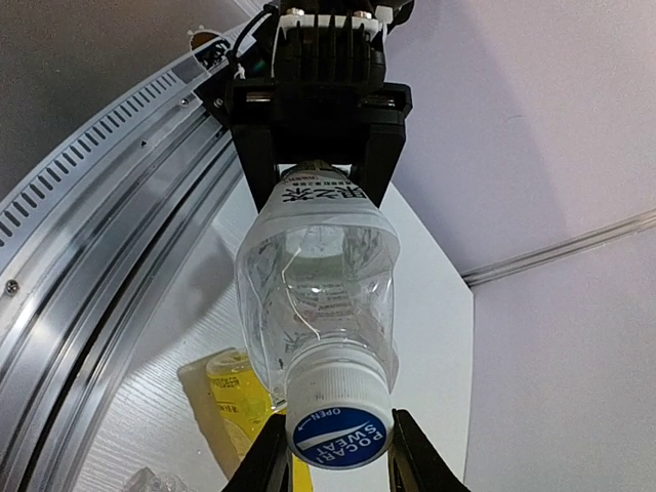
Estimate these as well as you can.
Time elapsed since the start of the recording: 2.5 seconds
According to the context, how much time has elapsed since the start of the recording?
2.5 seconds
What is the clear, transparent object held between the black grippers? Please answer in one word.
Bottle
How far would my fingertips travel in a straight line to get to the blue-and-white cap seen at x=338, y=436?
About 1.5cm
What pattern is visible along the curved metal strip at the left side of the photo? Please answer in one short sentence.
The strip has a row of short, dark, evenly spaced markings or slots.
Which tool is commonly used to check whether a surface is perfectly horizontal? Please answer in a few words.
A spirit level
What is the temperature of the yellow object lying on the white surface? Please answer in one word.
Unknown
